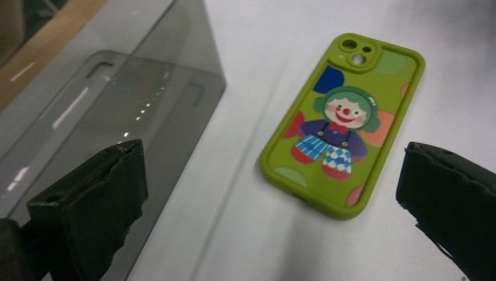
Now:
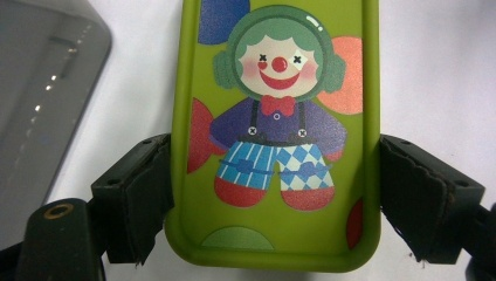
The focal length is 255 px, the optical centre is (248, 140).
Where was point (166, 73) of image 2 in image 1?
[260, 105]
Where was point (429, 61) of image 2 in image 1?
[450, 103]
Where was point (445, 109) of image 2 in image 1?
[465, 135]
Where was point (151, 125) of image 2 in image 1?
[249, 136]
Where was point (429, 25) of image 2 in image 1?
[448, 80]
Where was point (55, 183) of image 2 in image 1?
[186, 166]
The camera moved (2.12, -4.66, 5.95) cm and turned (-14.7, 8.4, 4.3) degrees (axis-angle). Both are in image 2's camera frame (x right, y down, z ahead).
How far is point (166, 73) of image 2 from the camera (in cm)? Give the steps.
In image 1: (260, 105)
Lens distortion: small
With the camera's turn undone = (260, 105) rotated by (14.7, -8.4, -4.3) degrees = (216, 34)
Shift in x = 216 − 166 = 50 px
Pixels from centre = 216 − 248 = -32 px
Depth = (focal length × move right − pixels from centre × move ahead) ÷ shift = (255 × 2.12 − (-32) × 5.95) ÷ 50 = (540.6 − (-190.4)) ÷ 50 = 731 ÷ 50 = 14.6 cm
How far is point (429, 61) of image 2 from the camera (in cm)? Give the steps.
In image 1: (450, 103)
Lens distortion: small
With the camera's turn undone = (450, 103) rotated by (14.7, -8.4, -4.3) degrees = (402, 26)
Shift in y = 26 − 61 = -35 px
Pixels from centre = 26 − 140 = -114 px
Depth = (focal length × move down − pixels from centre × move ahead) ÷ shift = (255 × (-4.66) − (-114) × 5.95) ÷ (-35) = (-1188.3 − (-678.3)) ÷ (-35) = -510 ÷ (-35) = 14.6 cm
